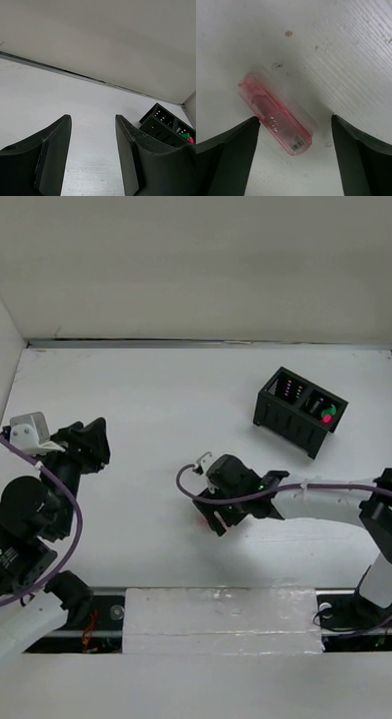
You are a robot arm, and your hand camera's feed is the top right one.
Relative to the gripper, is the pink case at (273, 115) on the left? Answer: yes
